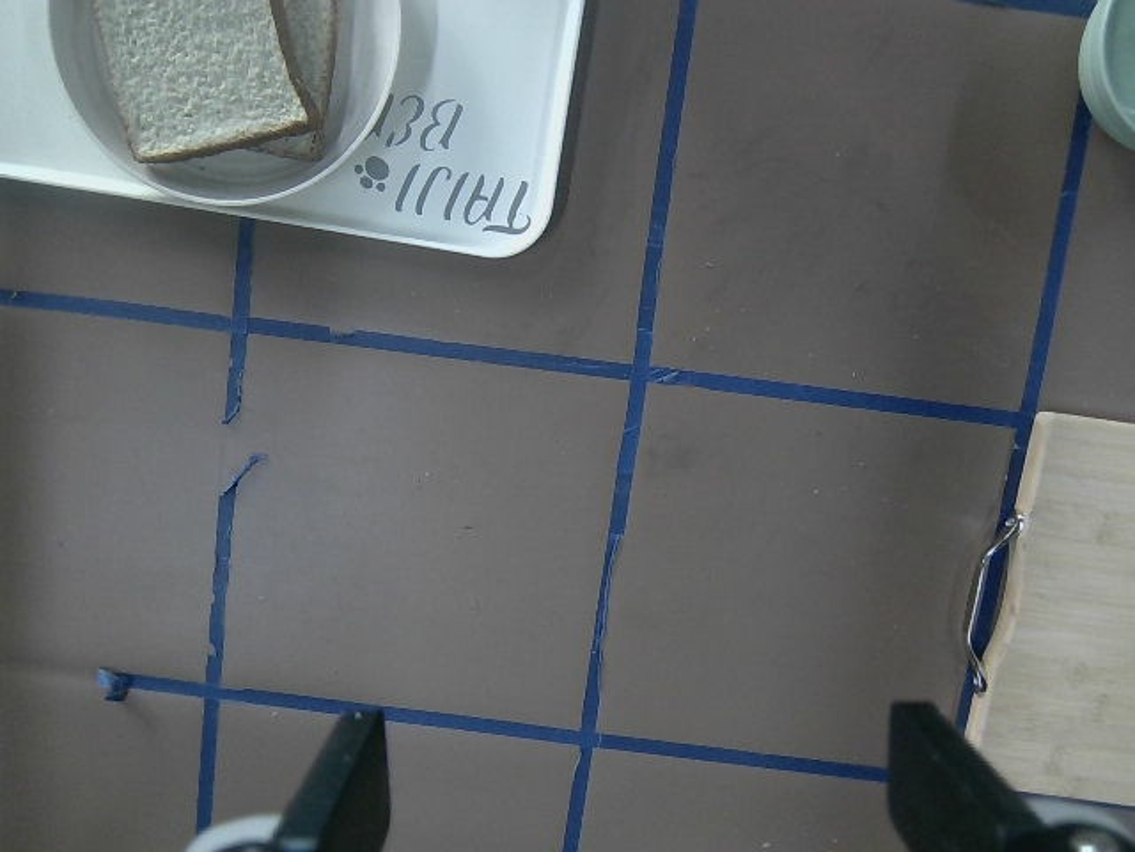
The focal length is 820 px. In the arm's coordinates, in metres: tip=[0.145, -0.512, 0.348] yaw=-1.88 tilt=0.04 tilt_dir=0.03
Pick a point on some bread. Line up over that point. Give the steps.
Bread: at (203, 78)
Going straight down, the gripper lands at: (600, 478)
Offset right in the image ≈ -0.211 m
Offset up in the image ≈ 0.231 m
Image right, in the arm's axes = (cos(yaw), sin(yaw)) = (cos(-1.88), sin(-1.88)) = (-0.304, -0.953)
Image up, in the arm's axes = (-sin(yaw), cos(yaw)) = (0.953, -0.304)
Move = offset right × image right + offset up × image up = -0.211 × (-0.304, -0.953) + 0.231 × (0.953, -0.304) = (0.284, 0.131) m
Goal = tip + move = (0.145, -0.512) + (0.284, 0.131) = (0.429, -0.381) m
Distance to move = √(0.284² + 0.131²) = 0.313 m
Lined up before moving (within 0.02 m)? 0.313 ≥ 0.02, so no
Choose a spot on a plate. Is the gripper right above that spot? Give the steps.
Plate: at (231, 178)
Going straight down, the gripper lands at: (600, 478)
Offset right in the image ≈ -0.214 m
Offset up in the image ≈ 0.186 m
Image right, in the arm's axes = (cos(yaw), sin(yaw)) = (cos(-1.88), sin(-1.88)) = (-0.304, -0.953)
Image up, in the arm's axes = (-sin(yaw), cos(yaw)) = (0.953, -0.304)
Move = offset right × image right + offset up × image up = -0.214 × (-0.304, -0.953) + 0.186 × (0.953, -0.304) = (0.242, 0.147) m
Goal = tip + move = (0.145, -0.512) + (0.242, 0.147) = (0.387, -0.365) m
Distance to move = √(0.242² + 0.147²) = 0.283 m
Lined up (within 0.02 m)? 0.283 ≥ 0.02, so no
